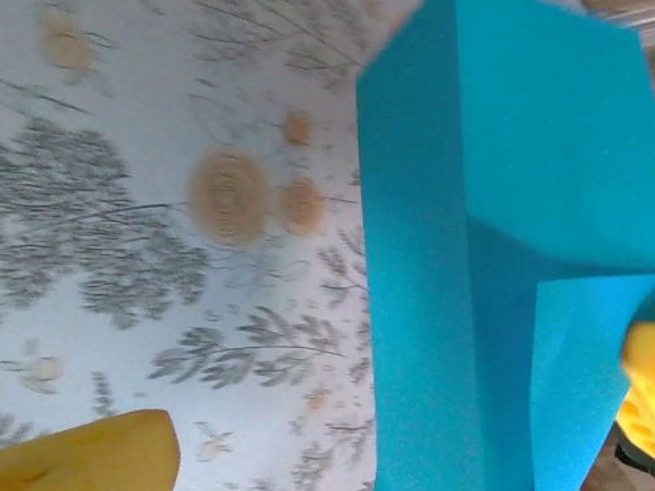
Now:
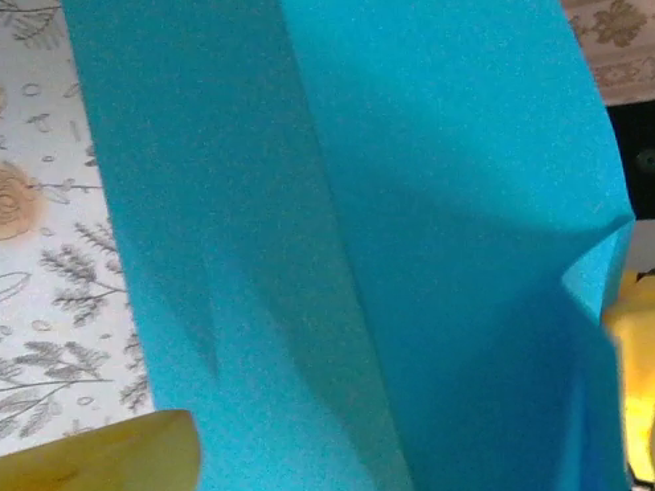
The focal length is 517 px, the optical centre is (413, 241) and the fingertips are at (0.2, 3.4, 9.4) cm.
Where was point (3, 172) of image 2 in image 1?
[304, 185]
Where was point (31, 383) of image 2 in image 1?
[301, 345]
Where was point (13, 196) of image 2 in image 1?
[308, 203]
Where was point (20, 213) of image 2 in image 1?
[309, 217]
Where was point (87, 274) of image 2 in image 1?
[341, 269]
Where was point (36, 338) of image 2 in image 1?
[307, 312]
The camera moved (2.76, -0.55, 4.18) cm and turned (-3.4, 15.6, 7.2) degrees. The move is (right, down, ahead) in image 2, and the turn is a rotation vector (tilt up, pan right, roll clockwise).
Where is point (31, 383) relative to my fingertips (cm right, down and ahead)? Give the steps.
Same point in image 1: (301, 345)
Lens distortion: small
With the camera's turn undone = (301, 345) rotated by (3.4, -15.6, -7.2) degrees = (157, 346)
Disparity in x = 157 - 31 = 126 px
Pixels from centre = 157 - 413 = -256 px
Depth = (focal length · move right - pixels from centre · move ahead) / disparity = (517 · 2.76 - (-256) · 4.18) / 126 = (1426.92 - (-1070.08)) / 126 = 2497 / 126 = 19.8 cm
Right of the camera ≈ -14.8 cm
Down from the camera ≈ 5.5 cm
Offset = (right, down, depth) - fingertips = (-14.8, 5.5, 19.8) - (0.2, 3.4, 9.4) = (-15.0, 2.1, 10.4) cm
Between the fingers? no
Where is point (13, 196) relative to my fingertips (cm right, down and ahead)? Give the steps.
Same point in image 1: (308, 203)
Lens distortion: small
With the camera's turn undone = (308, 203) rotated by (3.4, -15.6, -7.2) degrees = (141, 191)
Disparity in x = 141 - 13 = 128 px
Pixels from centre = 141 - 413 = -272 px
Depth = (focal length · move right - pixels from centre · move ahead) / disparity = (517 · 2.76 - (-272) · 4.18) / 128 = (1426.92 - (-1136.96)) / 128 = 2563.88 / 128 = 20.0 cm
Right of the camera ≈ -15.6 cm
Down from the camera ≈ -1.8 cm
Offset = (right, down, depth) - fingertips = (-15.6, -1.8, 20.0) - (0.2, 3.4, 9.4) = (-15.8, -5.2, 10.6) cm
Between the fingers? no
